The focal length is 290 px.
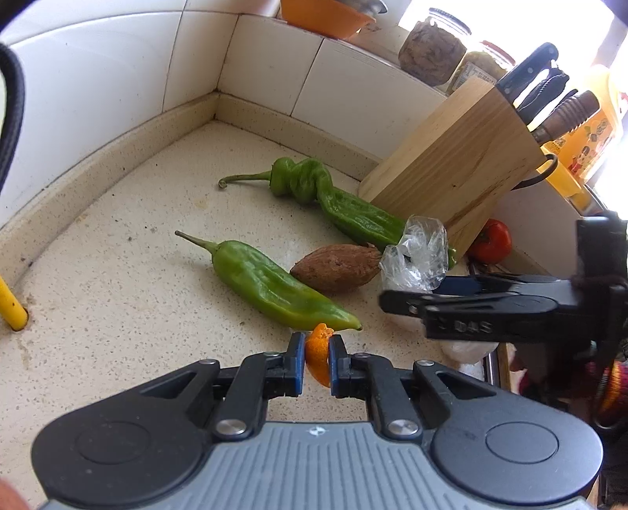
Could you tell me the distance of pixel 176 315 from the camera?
19.0 cm

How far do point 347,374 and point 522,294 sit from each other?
0.161 meters

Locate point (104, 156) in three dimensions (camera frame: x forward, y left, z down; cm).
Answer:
(20.4, 19.5, -10.6)

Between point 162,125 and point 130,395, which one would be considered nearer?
point 130,395

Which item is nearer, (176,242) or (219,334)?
(219,334)

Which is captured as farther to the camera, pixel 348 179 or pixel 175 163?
pixel 348 179

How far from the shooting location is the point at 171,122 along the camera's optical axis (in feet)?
0.933

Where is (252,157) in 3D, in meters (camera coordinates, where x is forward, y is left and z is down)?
(0.348, 0.080, -0.145)

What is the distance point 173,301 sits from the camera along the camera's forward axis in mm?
195

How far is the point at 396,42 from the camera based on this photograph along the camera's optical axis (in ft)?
1.145

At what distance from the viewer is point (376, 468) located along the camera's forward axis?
47 millimetres

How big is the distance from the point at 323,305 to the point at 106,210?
21.2 centimetres

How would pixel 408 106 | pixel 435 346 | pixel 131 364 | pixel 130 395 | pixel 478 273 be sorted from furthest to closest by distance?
pixel 478 273
pixel 408 106
pixel 435 346
pixel 131 364
pixel 130 395

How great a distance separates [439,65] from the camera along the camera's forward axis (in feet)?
0.969

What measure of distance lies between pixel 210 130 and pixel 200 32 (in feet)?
0.478

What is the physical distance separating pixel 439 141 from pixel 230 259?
0.228m

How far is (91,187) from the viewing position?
0.664ft

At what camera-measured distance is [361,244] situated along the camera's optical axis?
11.34 inches

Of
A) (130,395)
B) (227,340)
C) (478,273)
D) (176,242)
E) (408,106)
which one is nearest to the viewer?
(130,395)

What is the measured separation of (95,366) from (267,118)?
36.8cm

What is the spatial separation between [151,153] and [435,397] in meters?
0.344

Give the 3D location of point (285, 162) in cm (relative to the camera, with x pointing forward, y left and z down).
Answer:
(28.6, 3.1, -11.1)

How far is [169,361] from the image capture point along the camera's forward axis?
0.554ft
